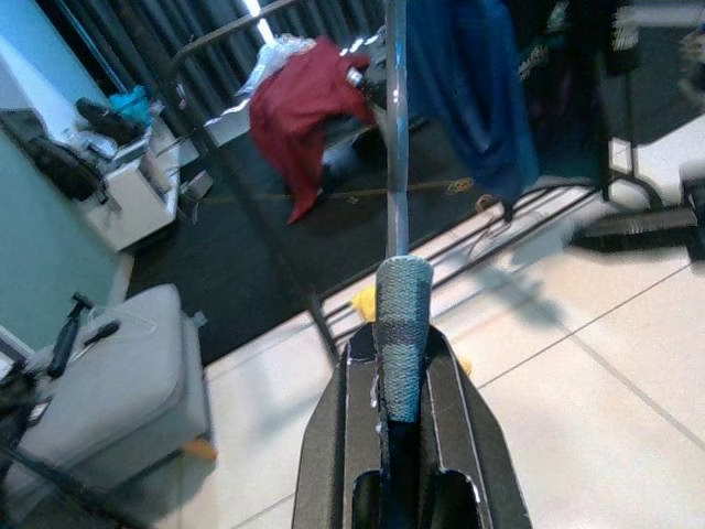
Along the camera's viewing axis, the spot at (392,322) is 8.3 cm out.
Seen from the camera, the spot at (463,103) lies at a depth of 93.6 cm.
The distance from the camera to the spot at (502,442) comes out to 7.1 cm.
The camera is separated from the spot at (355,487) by 6.3 cm.
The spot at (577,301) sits 103.8 cm from the camera.
